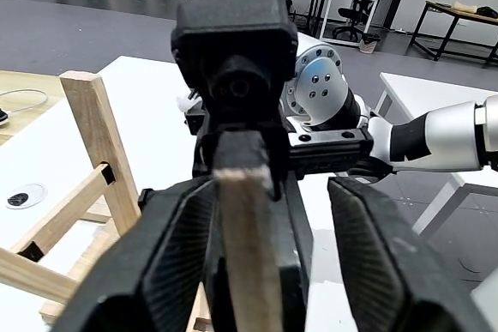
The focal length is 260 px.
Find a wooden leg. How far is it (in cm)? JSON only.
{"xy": [84, 87], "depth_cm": 26.2}
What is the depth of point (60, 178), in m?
0.461
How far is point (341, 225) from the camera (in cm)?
8.3
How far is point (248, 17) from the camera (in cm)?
9.1
